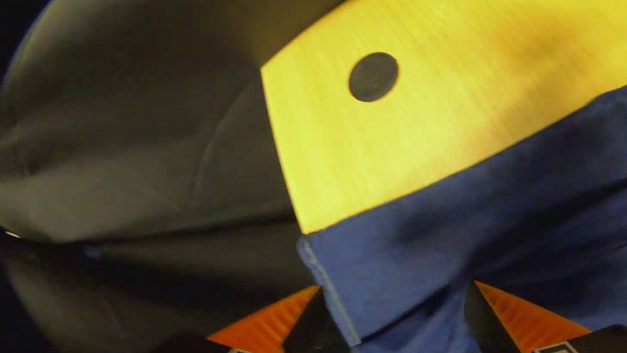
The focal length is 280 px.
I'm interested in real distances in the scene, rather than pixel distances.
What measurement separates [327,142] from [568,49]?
0.217 meters

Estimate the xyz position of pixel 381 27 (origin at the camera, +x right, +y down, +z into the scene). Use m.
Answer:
(0.051, -0.154, 0.212)

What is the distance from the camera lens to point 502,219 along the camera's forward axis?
0.145m

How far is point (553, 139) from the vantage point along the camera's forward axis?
123 mm

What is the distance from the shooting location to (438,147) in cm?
17.7

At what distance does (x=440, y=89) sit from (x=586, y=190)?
133 millimetres

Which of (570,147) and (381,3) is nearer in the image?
(570,147)

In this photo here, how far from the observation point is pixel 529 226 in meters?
0.132

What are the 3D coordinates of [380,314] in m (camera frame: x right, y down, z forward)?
(0.046, 0.127, 0.191)

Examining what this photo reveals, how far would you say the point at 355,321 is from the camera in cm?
20.5

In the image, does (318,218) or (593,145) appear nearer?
(593,145)

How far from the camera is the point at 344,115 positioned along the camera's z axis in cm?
23.1

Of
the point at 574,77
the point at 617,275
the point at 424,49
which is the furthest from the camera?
the point at 424,49

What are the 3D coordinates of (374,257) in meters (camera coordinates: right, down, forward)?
(0.045, 0.073, 0.203)

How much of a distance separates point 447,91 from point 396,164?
0.239 feet

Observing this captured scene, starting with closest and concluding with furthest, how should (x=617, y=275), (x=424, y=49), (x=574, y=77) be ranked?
(x=617, y=275)
(x=574, y=77)
(x=424, y=49)

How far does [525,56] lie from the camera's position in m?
0.134

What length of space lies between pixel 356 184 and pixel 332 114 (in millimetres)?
76

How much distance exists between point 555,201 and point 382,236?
12.9 cm

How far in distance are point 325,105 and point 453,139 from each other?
0.406 ft

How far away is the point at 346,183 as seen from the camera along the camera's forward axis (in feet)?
0.742

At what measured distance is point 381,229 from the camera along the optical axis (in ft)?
0.660
